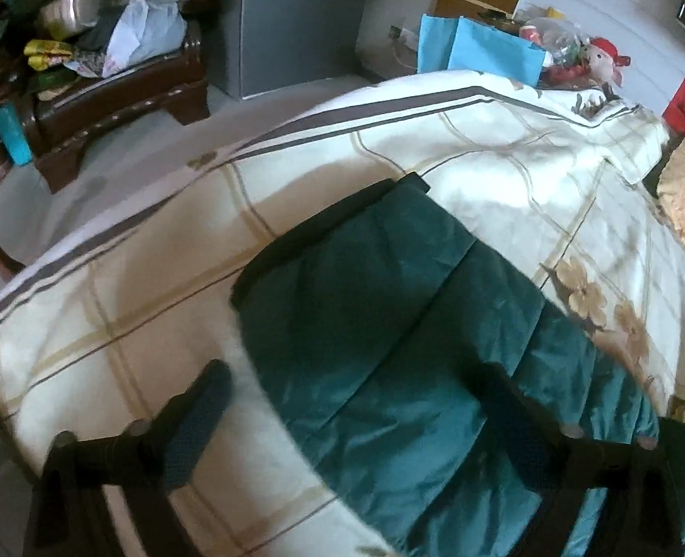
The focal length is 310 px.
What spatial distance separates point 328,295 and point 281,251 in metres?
0.03

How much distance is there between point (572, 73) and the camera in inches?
18.87

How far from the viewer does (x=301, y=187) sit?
168mm

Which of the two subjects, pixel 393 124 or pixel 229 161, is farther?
pixel 393 124

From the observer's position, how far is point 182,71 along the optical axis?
2.481ft

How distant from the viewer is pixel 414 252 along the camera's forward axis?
120 mm

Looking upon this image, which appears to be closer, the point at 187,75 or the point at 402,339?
the point at 402,339

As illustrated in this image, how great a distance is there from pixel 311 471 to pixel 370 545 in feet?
0.13

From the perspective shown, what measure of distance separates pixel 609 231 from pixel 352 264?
0.28 meters

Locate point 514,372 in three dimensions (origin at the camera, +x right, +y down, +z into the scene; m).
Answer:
(0.065, 0.036, 0.101)

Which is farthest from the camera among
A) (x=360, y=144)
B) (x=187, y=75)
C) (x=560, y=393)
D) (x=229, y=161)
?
(x=187, y=75)

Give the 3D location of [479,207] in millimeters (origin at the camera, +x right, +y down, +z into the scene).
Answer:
(90, -47, 186)

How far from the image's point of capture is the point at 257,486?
9.0cm

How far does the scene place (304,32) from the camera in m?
0.89

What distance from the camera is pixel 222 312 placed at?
0.12 m

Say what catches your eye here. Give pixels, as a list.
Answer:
- cluttered dark wooden chair (108,86)

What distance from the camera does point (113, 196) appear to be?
29.58 inches

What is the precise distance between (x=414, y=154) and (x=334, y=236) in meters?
0.11
